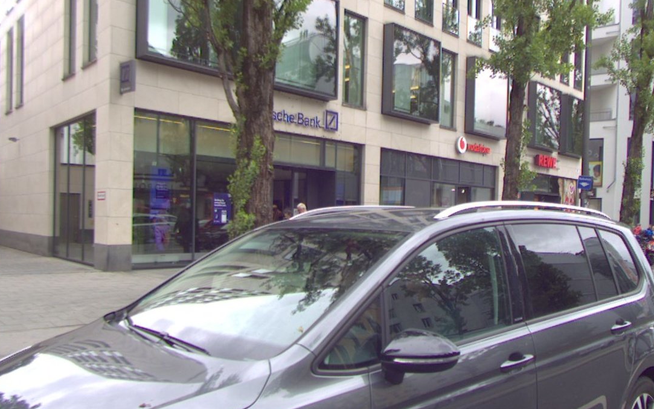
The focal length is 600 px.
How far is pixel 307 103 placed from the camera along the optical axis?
19110 mm

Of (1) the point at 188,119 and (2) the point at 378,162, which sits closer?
(1) the point at 188,119

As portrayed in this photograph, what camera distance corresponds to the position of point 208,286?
332cm

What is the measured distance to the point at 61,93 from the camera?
17681mm

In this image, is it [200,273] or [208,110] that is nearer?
[200,273]

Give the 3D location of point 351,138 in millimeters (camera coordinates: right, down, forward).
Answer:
(825, -2170, 20579)

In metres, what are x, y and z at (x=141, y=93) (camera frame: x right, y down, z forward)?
(-4.62, -2.65, 15.10)

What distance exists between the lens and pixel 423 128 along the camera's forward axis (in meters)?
23.6

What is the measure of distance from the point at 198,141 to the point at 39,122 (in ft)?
20.0

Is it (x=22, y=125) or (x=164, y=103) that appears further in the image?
(x=22, y=125)

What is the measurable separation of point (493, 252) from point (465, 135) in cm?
2141

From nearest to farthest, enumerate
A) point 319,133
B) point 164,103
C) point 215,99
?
point 164,103
point 215,99
point 319,133

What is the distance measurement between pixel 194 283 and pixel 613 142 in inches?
1823

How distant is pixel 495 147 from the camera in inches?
1085

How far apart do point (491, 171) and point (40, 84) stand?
1882cm

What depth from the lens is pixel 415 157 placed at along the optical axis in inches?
925

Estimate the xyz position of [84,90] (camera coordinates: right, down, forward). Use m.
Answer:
(-6.40, -2.87, 15.99)

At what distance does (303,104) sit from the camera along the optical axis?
18982 millimetres

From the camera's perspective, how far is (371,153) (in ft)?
70.0

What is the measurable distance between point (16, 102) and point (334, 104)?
1222 centimetres

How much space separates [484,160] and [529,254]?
81.4 ft

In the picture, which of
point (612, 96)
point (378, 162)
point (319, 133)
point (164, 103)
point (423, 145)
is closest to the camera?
point (164, 103)

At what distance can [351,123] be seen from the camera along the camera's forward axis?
2058 centimetres
